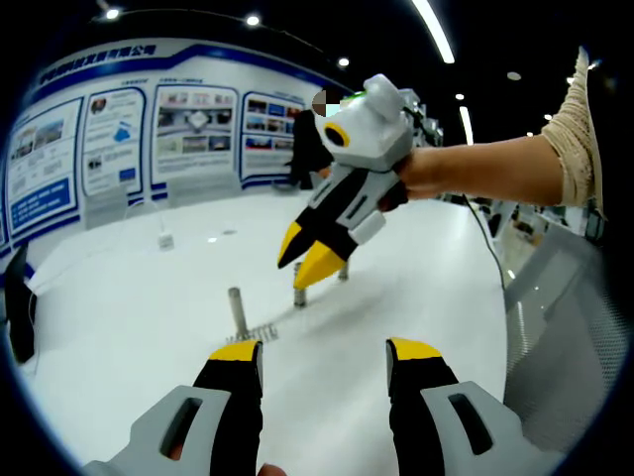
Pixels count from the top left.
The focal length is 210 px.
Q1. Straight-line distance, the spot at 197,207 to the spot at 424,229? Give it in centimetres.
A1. 92.6 centimetres or so.

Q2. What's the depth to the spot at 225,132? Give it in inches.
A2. Roughly 73.1 inches.

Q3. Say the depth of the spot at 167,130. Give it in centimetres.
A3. Looks like 139.1 centimetres.

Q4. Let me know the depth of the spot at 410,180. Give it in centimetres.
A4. Around 17.5 centimetres.

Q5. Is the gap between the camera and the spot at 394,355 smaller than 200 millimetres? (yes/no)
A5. yes

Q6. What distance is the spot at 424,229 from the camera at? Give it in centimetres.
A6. 62.0 centimetres, roughly.

